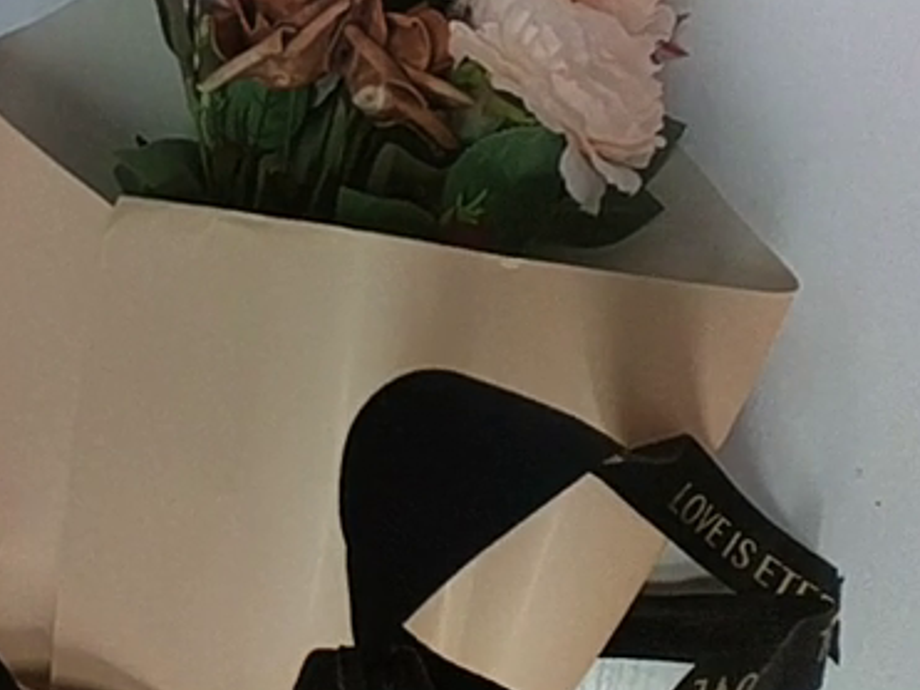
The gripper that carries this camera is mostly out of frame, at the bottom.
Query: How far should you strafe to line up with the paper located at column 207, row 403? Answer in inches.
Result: Around 2 in to the left.
